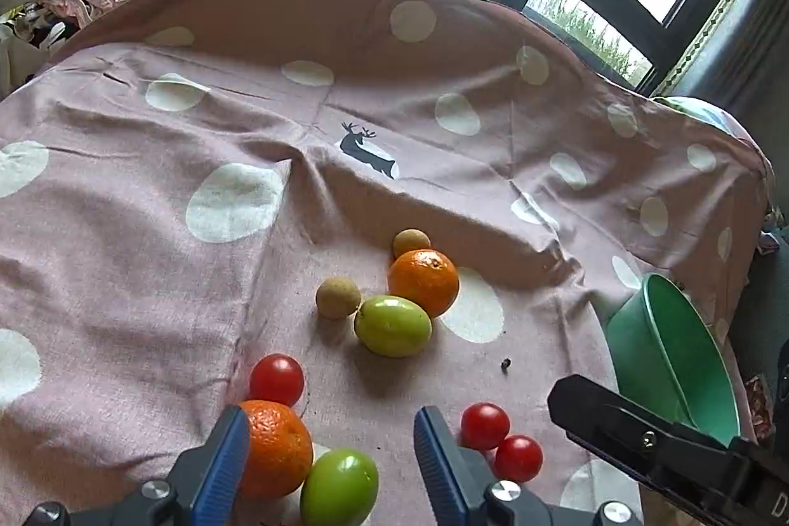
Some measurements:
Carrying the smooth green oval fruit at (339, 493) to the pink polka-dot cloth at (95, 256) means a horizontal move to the left in the frame.
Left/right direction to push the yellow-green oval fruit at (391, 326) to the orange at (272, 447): left.
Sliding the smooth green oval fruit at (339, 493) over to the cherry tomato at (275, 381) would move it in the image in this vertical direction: up.
